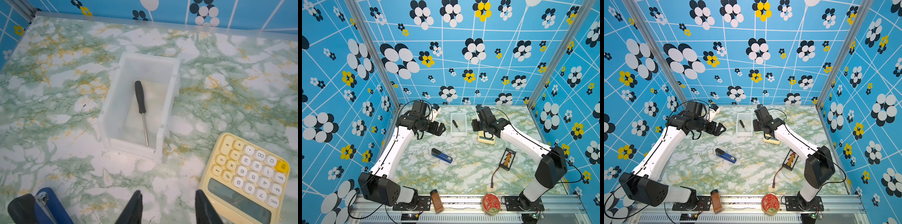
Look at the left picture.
Vertical end effector aim correction toward the white plastic bin at (x=149, y=59) (wrist cam) ... Up.
the white plastic bin at (x=149, y=59) horizontal side vs hand ... Left.
fingers closest to the screwdriver at (x=141, y=105) or the calculator at (x=246, y=184) ... The calculator.
the white plastic bin at (x=149, y=59) approach depth from the fingertips ... 227 mm.
